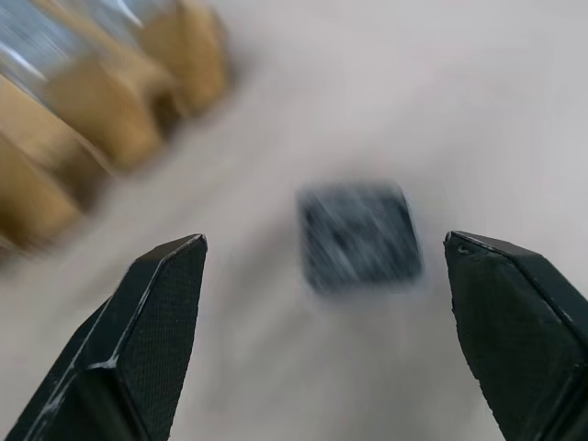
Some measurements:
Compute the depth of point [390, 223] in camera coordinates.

About 13.1 centimeters

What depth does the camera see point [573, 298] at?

About 6.3 centimeters

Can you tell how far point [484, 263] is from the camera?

About 7.9 centimeters

